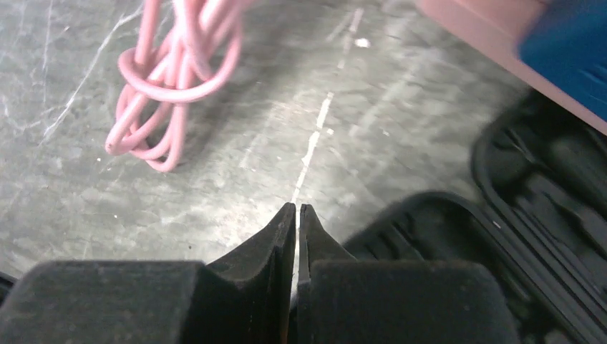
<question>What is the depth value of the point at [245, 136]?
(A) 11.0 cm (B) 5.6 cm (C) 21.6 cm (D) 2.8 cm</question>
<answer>(C)</answer>
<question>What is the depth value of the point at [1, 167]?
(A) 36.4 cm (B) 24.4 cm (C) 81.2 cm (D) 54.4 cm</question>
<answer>(B)</answer>
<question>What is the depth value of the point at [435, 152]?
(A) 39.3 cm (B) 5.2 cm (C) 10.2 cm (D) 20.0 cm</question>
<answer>(D)</answer>
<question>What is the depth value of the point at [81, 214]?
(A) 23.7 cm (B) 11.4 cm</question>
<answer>(A)</answer>
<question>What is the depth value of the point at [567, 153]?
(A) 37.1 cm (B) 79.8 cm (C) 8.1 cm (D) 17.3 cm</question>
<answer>(D)</answer>
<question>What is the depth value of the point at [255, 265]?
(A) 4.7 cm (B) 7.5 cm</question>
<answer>(B)</answer>
